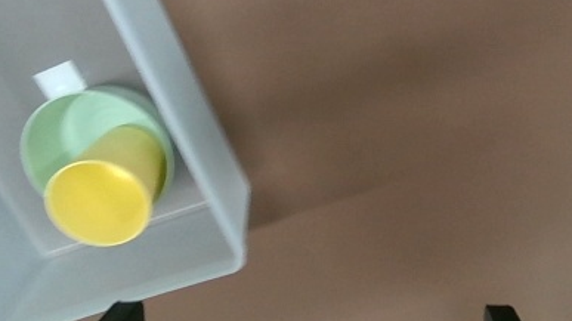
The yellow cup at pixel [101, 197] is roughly 9.7 cm across.
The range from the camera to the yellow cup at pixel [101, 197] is 43.8 cm.
